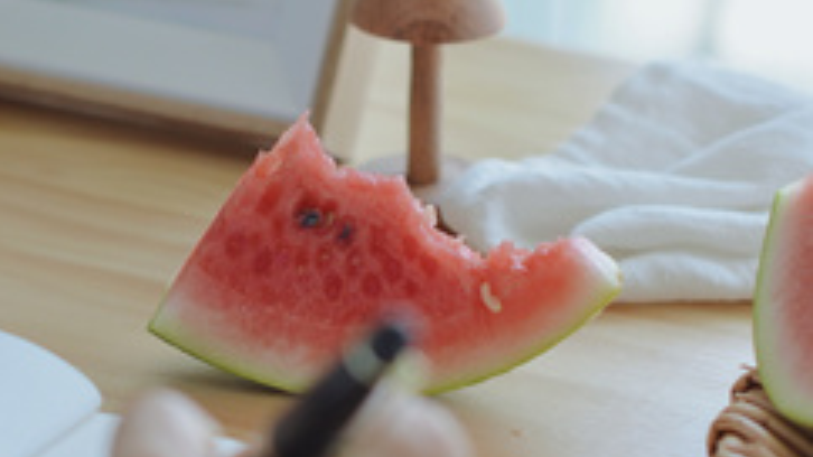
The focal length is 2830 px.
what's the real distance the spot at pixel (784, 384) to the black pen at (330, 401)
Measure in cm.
Looks like 25.8 cm.
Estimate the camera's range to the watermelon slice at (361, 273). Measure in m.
Its depth is about 1.034 m.
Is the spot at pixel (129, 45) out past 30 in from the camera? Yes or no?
Yes
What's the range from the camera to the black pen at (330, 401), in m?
0.743 m from the camera.
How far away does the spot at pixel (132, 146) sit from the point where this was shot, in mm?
Close to 1245 mm.
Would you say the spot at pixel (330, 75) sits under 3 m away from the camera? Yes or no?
Yes
